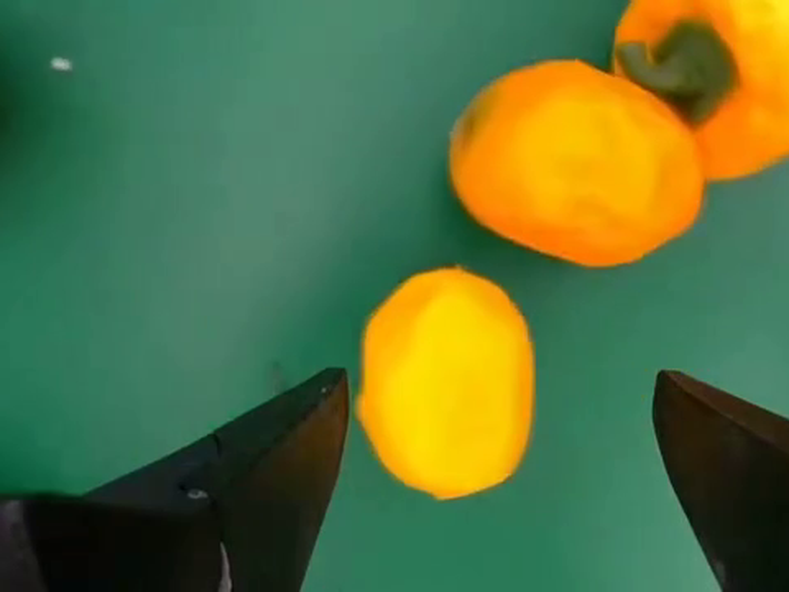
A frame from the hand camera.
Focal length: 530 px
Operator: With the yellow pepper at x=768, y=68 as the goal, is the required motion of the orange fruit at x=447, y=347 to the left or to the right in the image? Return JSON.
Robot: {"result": "right"}
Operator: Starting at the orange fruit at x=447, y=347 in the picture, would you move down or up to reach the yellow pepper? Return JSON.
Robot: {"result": "up"}
